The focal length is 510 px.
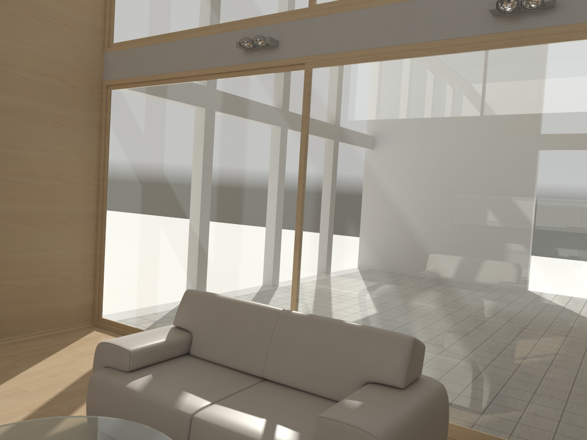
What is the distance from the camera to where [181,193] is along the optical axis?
4918 millimetres

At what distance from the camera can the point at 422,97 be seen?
3.55m

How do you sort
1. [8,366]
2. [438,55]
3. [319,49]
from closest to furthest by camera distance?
[438,55], [319,49], [8,366]

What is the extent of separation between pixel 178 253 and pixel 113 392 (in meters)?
2.07

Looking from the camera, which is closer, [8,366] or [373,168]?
[373,168]

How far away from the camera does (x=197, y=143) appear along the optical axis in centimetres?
480

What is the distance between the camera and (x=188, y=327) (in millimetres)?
3577

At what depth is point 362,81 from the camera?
3.81m

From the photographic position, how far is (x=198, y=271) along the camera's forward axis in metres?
4.81

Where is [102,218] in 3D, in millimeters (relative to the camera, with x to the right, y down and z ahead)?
(-2111, -16, 5612)

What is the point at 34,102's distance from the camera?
4938mm

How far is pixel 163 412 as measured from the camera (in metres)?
2.75

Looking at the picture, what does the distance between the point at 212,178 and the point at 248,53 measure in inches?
45.5

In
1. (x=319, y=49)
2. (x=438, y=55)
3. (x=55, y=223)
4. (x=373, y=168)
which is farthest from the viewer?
(x=55, y=223)

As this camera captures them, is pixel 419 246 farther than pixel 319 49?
No

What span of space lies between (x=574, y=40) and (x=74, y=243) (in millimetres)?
4841

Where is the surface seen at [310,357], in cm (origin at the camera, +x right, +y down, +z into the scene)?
(10, 82, 302)

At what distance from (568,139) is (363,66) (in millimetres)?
1507

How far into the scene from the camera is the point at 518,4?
3.07m

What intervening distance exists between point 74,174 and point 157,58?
1506mm

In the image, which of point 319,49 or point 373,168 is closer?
point 373,168

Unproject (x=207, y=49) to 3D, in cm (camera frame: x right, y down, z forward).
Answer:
(-79, -157, 468)

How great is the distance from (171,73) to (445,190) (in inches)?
116
